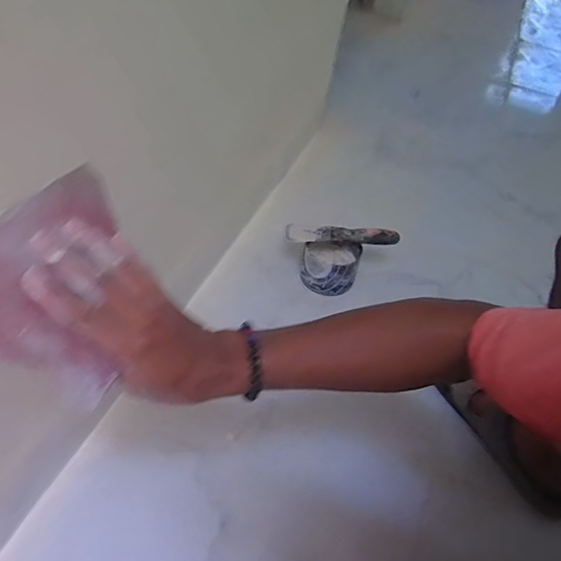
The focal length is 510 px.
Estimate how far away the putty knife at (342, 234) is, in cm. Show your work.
Opposite edges: (285, 233), (400, 237)
Real span parallel to the image plane ≈ 20.9 cm
Apparent span = √((400 - 285)² + (237 - 233)²) = 115 px
Distance from the camera = focal length × real span / apparent span = 510 × 20.9 / 115 = 92.7 cm
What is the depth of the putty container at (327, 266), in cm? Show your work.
Opposite edges: (300, 269), (357, 269)
Real span parallel to the image plane ≈ 10.6 cm
Apparent span = 357 - 300 = 57 px
Distance from the camera = focal length × real span / apparent span = 510 × 10.6 / 57 = 94.8 cm
